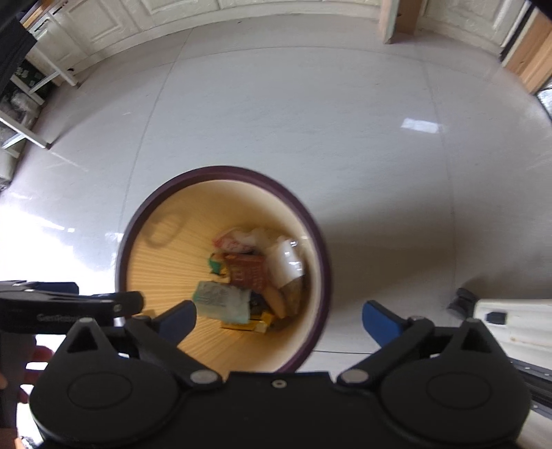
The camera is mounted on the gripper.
Of the spot at pixel (437, 262) and the spot at pixel (282, 154), the camera is farther from the spot at pixel (282, 154).
The spot at pixel (418, 164) is at a depth of 49.1 centimeters.
The spot at pixel (358, 421) lies at roughly 4.2 centimeters from the camera.
